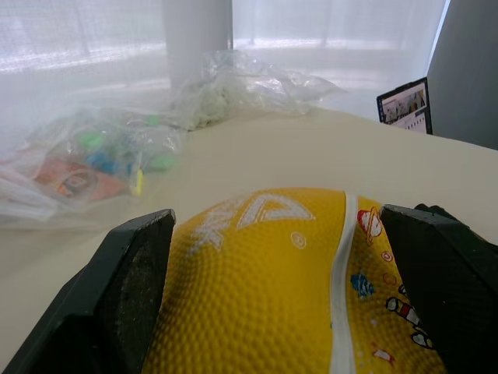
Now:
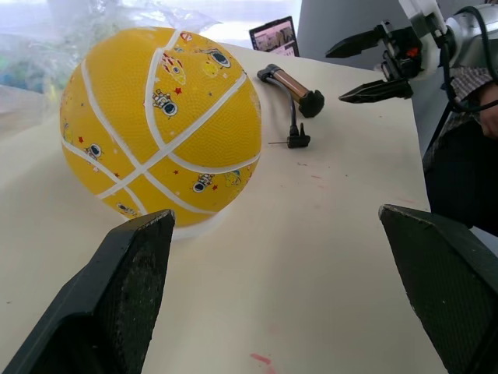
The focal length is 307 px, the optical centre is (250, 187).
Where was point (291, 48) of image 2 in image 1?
[422, 114]
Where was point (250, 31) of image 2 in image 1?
[378, 98]
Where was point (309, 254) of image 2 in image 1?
out of view
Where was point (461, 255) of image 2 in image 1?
on the gripper
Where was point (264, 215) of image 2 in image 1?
out of view
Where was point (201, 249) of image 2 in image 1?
out of view
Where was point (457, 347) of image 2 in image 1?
on the gripper
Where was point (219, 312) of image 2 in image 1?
out of view
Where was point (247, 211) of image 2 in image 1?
out of view
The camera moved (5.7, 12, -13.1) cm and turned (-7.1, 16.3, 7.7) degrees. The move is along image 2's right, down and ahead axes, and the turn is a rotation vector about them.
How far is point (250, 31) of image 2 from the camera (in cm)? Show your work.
Match in image 1: (378, 98)
Lens distortion: small
Without the rotation = (378, 98) rotated by (7.1, -16.3, -7.7) degrees = (273, 52)
Disparity in x = 273 - 250 = 23 px
Pixels from centre = 273 - 250 = 23 px
Depth = (focal length * move right - pixels from centre * move ahead) / disparity = (307 * 5.7 - 23 * (-13.1)) / 23 = (1749.9 - (-301.3)) / 23 = 2051.2 / 23 = 89.2 cm
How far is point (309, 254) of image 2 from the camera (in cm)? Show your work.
Match in image 1: out of view, so can't triangulate
Depth ≈ 28.9 cm
